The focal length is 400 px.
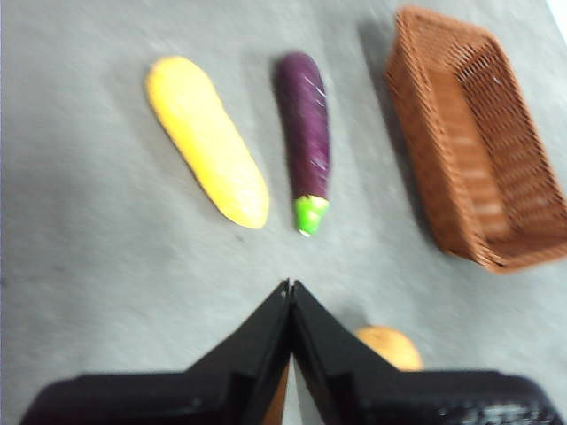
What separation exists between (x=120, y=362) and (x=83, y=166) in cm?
12.5

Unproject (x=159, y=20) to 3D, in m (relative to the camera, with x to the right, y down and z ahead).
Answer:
(-0.107, -0.158, 0.331)

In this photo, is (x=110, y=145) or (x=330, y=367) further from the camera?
(x=110, y=145)

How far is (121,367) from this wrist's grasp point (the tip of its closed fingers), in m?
0.155

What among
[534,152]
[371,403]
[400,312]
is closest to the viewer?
[371,403]

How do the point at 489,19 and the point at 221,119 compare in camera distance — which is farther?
the point at 489,19

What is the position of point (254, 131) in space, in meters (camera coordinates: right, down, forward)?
(-0.030, -0.070, 0.344)

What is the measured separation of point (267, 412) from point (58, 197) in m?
0.216

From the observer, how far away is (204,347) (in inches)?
10.35

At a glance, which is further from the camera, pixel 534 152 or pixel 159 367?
pixel 534 152

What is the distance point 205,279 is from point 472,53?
16.40 inches

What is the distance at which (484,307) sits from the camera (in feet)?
1.389

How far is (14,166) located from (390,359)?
26.6 centimetres

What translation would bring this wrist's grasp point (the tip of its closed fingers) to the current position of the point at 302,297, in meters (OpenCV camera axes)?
(0.004, -0.003, -0.018)

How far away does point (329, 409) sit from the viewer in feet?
0.239

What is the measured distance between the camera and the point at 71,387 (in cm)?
5.5

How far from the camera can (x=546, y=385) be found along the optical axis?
0.439 metres

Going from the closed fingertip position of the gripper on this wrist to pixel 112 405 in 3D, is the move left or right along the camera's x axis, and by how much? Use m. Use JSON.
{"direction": "left", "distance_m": 0.023}

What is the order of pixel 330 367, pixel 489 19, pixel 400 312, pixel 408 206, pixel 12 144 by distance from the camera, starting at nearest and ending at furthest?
pixel 330 367, pixel 12 144, pixel 400 312, pixel 408 206, pixel 489 19

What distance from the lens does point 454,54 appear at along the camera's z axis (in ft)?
1.577

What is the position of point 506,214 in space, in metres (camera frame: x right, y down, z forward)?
(0.250, 0.002, 0.468)

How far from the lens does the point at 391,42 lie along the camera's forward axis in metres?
0.495

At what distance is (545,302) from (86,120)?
521 millimetres

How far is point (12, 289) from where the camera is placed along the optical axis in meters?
0.221

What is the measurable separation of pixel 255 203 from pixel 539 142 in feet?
1.130

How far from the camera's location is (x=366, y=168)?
398 mm

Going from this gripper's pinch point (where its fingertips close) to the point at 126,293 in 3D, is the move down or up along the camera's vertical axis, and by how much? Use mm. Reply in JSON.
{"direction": "down", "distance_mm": 23}
